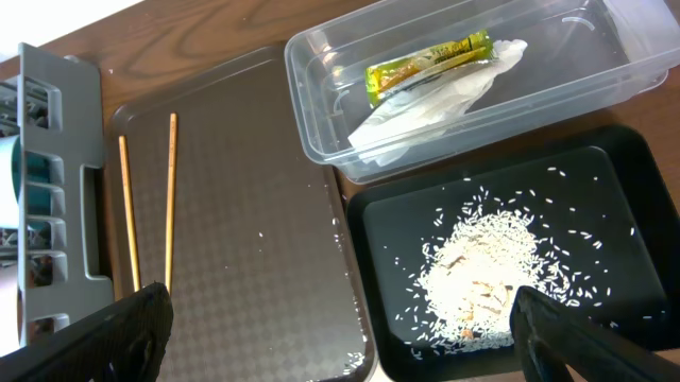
1. how far ahead of the gripper tips is the black tray @ column 622, row 202 along its axis
Give it in mm. Format: JSON
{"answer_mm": 217}
2. How much lateral travel brings the tool tip in line with the black tray @ column 622, row 202? Give it in mm. Format: JSON Positive means right.
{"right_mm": 267}
